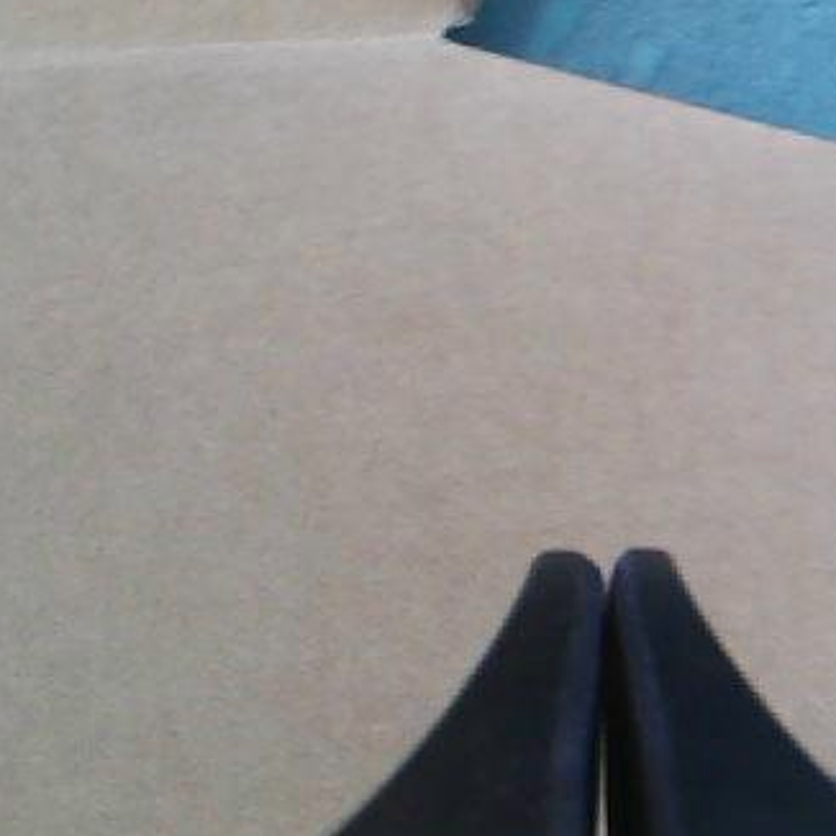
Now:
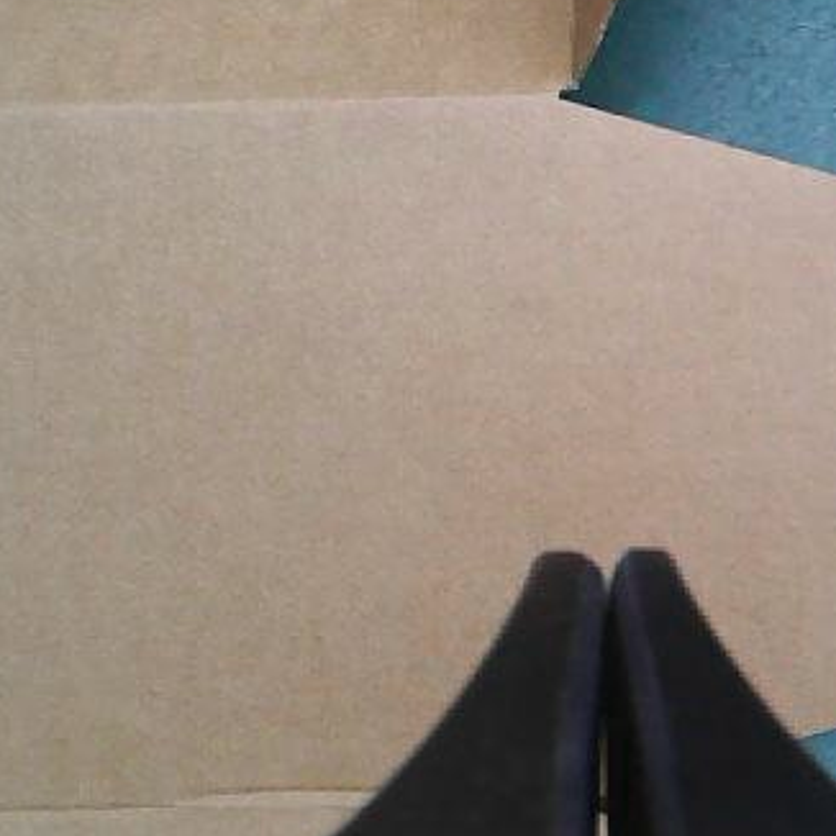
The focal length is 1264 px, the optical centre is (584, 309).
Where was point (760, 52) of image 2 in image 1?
out of view
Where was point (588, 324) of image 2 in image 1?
[496, 337]
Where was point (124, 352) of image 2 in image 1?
out of view
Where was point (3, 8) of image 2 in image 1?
out of view
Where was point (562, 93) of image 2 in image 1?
[448, 31]
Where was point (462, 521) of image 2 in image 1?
[348, 578]
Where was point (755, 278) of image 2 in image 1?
[716, 278]
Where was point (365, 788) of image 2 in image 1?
out of view
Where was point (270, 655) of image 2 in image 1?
[118, 756]
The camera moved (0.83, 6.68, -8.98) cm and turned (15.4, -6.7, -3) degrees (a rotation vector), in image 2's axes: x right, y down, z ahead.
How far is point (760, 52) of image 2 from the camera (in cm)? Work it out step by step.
In image 1: out of view, so can't triangulate
Depth by eye ≈ 35.8 cm
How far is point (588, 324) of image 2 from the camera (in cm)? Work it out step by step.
In image 1: (496, 337)
Lens distortion: small
With the camera's turn undone = (496, 337) rotated by (-15.4, 6.7, 3) degrees = (634, 686)
Disparity in y = 686 - 324 = 362 px
Pixels from centre = 686 - 309 = 377 px
Depth = (focal length * move down - pixels from centre * move ahead) / disparity = (1264 * 6.68 - 377 * (-8.98)) / 362 = (8443.52 - (-3385.46)) / 362 = 11828.98 / 362 = 32.7 cm
